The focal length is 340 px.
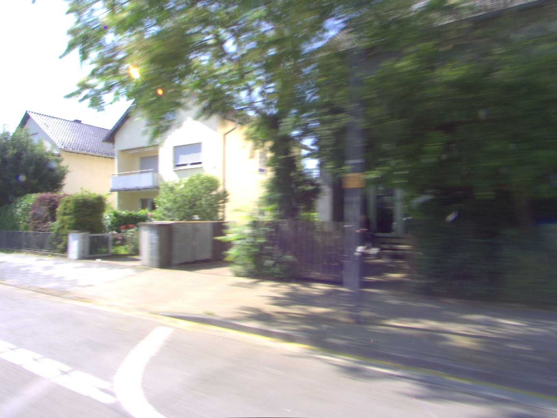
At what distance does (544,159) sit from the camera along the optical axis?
4459 millimetres

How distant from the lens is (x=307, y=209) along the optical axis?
32.0 ft

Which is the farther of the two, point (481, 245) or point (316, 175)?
point (316, 175)

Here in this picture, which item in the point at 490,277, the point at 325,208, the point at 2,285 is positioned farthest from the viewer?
the point at 325,208

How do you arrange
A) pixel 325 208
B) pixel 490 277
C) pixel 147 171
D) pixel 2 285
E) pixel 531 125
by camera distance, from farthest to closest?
pixel 147 171
pixel 325 208
pixel 2 285
pixel 490 277
pixel 531 125

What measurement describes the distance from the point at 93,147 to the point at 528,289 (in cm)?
3159

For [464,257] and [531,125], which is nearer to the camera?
[531,125]

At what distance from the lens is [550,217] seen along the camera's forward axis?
668 centimetres

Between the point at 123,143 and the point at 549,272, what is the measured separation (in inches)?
917

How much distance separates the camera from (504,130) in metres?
4.82

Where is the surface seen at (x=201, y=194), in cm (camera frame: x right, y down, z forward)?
(-430, -77, 1878)

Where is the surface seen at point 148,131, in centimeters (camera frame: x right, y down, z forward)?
(-285, -163, 739)

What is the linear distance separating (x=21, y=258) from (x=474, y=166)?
14.0 metres

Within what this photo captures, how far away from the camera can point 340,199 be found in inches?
505

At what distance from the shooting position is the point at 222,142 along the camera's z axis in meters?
18.8

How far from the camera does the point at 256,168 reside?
21722 mm

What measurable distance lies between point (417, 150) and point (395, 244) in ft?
21.6

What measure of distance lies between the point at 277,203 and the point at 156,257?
402 cm

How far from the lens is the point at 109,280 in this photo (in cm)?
828

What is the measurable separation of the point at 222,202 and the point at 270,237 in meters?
9.89

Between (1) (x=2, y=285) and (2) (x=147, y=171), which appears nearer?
(1) (x=2, y=285)

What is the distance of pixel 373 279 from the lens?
7961mm

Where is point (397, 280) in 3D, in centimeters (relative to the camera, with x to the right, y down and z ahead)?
(265, 155, 773)
